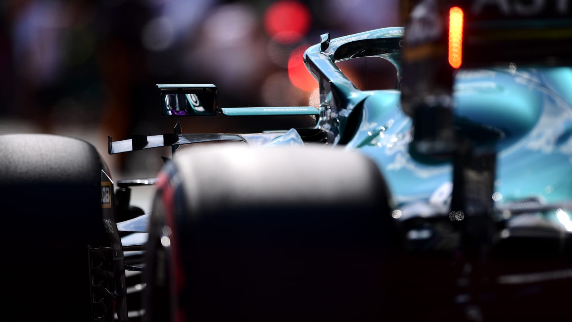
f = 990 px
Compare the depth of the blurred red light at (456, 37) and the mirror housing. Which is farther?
The mirror housing

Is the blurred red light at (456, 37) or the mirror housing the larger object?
The mirror housing

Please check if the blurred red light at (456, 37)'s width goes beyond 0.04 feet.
Yes

